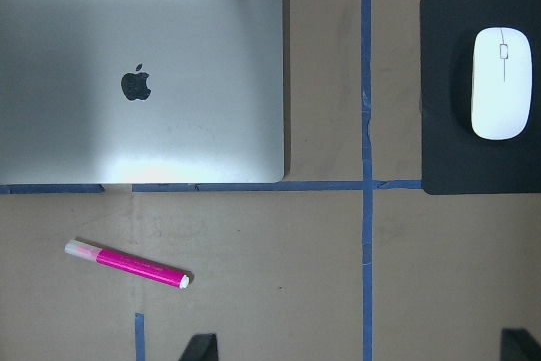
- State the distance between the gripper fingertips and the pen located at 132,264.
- 0.396 meters
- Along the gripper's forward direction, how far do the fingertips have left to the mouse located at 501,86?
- 0.313 meters
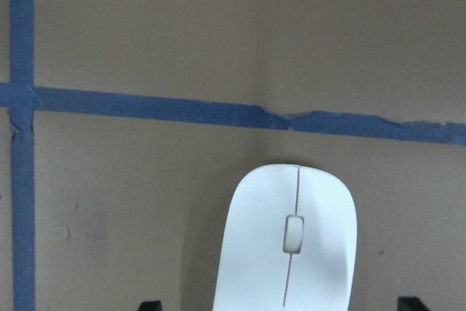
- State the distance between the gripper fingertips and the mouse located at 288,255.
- 0.022 meters
